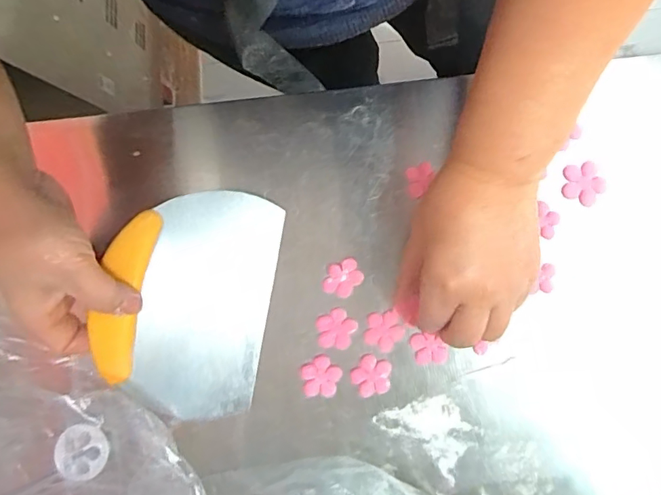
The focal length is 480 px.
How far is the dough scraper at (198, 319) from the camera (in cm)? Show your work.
Opposite edges: (185, 194), (185, 421)
Actual size across the line of sight ≈ 16.4 cm
Size in pixels = 421 − 194 = 227 px
Depth = focal length × actual size ÷ size in pixels = 480 × 16.4 ÷ 227 = 34.7 cm
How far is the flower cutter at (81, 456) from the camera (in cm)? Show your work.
Opposite edges: (81, 423), (81, 481)
Actual size across the line of sight ≈ 4.0 cm
Size in pixels = 481 − 423 = 58 px
Depth = focal length × actual size ÷ size in pixels = 480 × 4.0 ÷ 58 = 33.1 cm
